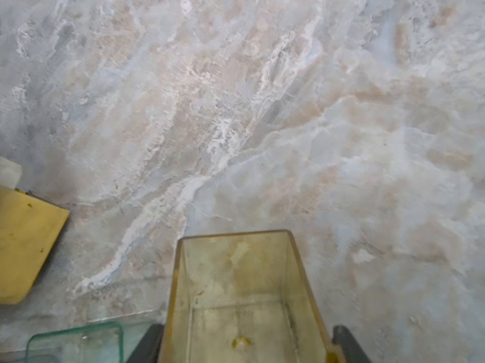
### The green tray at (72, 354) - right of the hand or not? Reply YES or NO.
NO

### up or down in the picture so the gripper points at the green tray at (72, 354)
down

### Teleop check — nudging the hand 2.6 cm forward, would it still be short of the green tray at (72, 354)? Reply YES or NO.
YES

